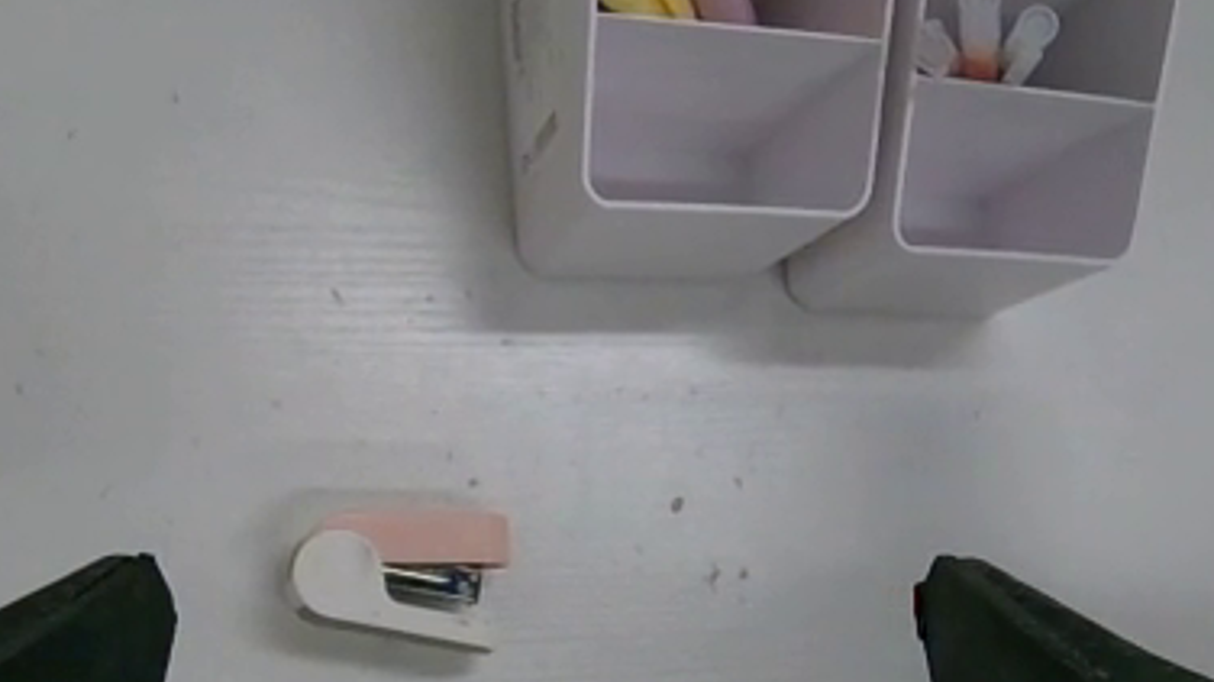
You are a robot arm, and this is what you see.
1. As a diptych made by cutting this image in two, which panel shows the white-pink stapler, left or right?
left
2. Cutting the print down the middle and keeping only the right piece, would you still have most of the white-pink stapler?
no
